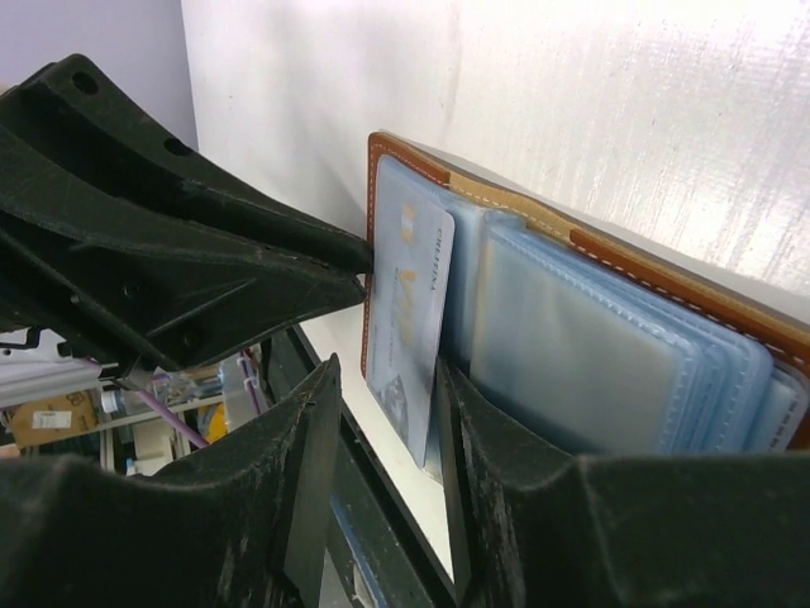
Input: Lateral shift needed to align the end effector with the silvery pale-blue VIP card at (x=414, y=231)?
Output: right 0.8 centimeters
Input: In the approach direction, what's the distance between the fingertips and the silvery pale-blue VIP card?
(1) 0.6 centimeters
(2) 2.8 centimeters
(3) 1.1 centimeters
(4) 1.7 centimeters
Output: 2
